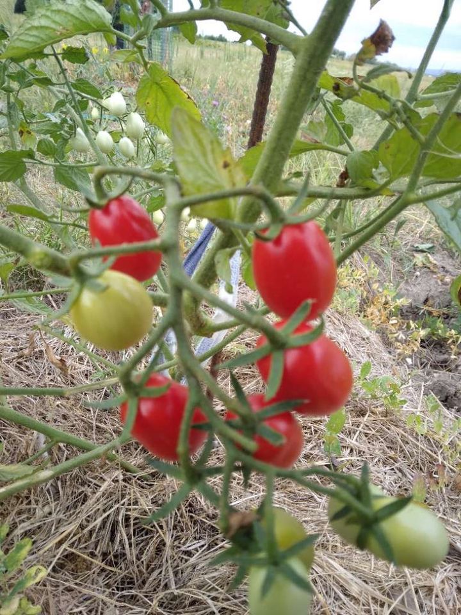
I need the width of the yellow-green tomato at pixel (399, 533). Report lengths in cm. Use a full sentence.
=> The real-world width of the yellow-green tomato at pixel (399, 533) is close to 2.2 cm.
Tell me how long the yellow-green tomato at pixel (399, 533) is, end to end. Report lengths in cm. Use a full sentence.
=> The length of the yellow-green tomato at pixel (399, 533) is about 4.3 cm.
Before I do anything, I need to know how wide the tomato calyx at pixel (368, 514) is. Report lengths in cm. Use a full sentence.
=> A grasp on the tomato calyx at pixel (368, 514) requires a jaw opening of about 2.8 cm.
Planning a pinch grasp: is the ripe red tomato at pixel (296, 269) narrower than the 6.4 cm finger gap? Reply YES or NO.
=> YES
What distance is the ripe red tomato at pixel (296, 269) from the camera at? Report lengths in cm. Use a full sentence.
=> The ripe red tomato at pixel (296, 269) lies at roughly 25.7 cm from the camera.
